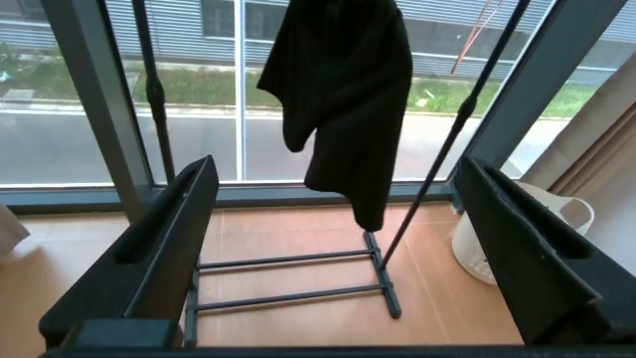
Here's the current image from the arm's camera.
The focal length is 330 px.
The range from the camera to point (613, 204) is 1.43 m.
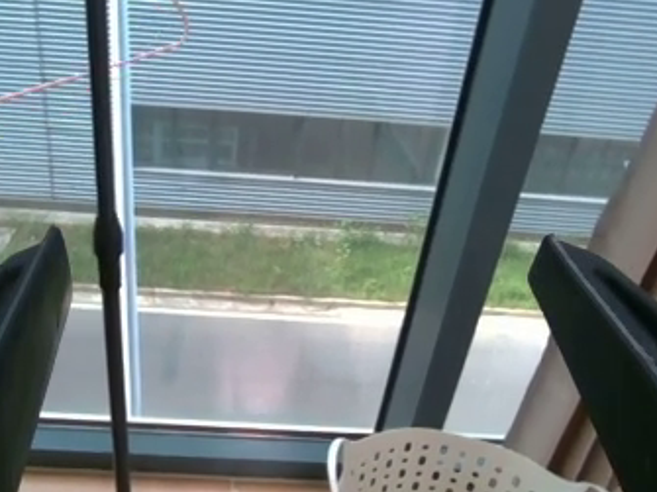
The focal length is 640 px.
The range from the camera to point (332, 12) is 0.94 m.
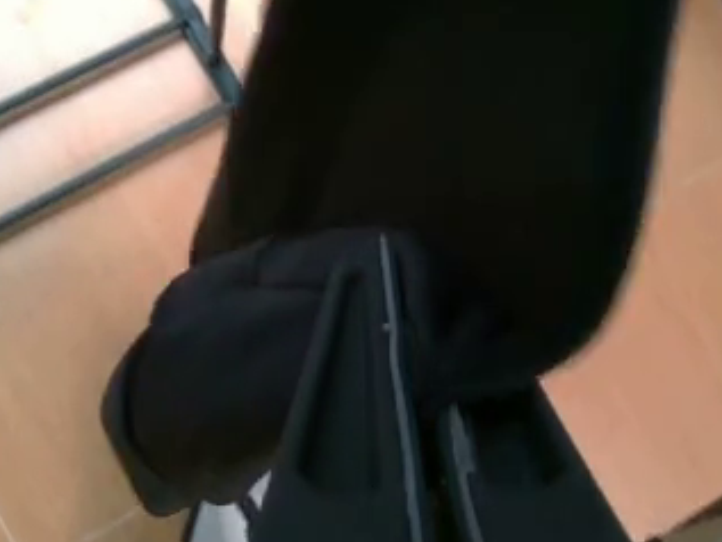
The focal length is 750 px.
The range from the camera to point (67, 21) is 1.23 m.
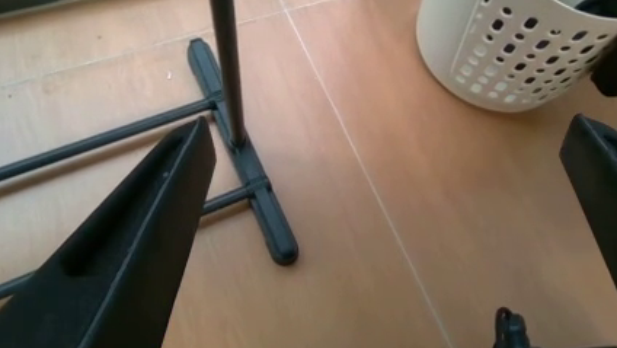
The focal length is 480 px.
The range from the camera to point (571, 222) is 0.81 m.
